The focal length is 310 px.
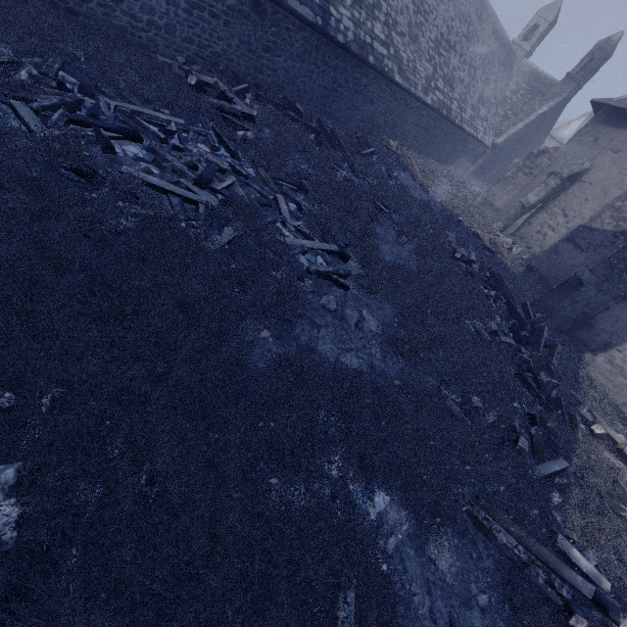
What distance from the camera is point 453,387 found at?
5.97m

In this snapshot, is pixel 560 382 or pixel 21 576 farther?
pixel 560 382

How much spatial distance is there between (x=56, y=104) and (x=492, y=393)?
966 centimetres

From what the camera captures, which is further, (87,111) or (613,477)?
(613,477)

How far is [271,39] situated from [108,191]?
9.16 m

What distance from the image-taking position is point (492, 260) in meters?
13.4

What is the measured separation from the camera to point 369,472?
3953 mm

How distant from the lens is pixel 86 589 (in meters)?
2.22

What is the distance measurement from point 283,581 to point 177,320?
2.77 meters

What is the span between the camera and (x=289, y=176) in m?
8.72

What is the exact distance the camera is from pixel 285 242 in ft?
20.8

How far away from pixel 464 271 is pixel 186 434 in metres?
10.3

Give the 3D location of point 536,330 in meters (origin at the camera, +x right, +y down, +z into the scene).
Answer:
(6.98, 0.54, 9.81)

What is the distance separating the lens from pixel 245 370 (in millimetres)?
4160

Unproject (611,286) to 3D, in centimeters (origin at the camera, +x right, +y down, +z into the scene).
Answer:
(963, -87, 1012)

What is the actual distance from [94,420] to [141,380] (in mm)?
541

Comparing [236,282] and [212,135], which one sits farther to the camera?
[212,135]

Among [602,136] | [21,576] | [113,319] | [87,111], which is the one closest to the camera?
[21,576]

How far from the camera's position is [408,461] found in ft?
14.0

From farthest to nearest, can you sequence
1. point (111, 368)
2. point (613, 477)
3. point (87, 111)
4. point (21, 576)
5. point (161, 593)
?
1. point (613, 477)
2. point (87, 111)
3. point (111, 368)
4. point (161, 593)
5. point (21, 576)

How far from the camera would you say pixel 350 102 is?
46.2 feet

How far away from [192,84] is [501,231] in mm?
16361

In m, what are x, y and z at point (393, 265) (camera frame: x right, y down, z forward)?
(1.99, -1.18, 7.80)
